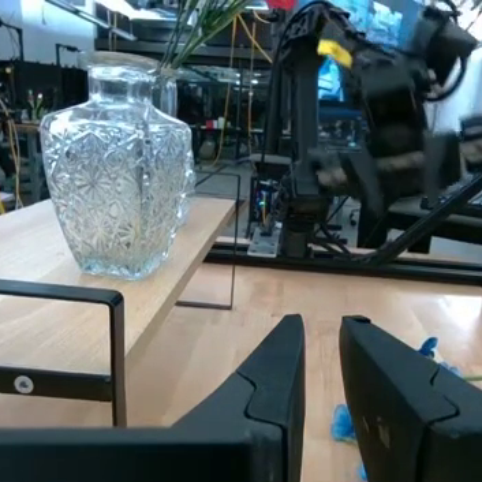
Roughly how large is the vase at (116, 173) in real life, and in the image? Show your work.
Real size ≈ 13.3 cm
Opposite edges: (116, 53), (116, 276)
Apparent size = 276 - 53 = 223 px
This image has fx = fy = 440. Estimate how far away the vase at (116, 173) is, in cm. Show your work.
Distance from the camera = focal length · real size / apparent size = 440 · 13.3 / 223 = 26.2 cm
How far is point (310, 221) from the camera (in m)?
0.770
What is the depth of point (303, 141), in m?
0.719
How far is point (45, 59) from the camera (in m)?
4.340
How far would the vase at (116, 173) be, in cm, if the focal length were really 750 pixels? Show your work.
Distance from the camera = focal length · real size / apparent size = 750 · 13.3 / 223 = 44.7 cm
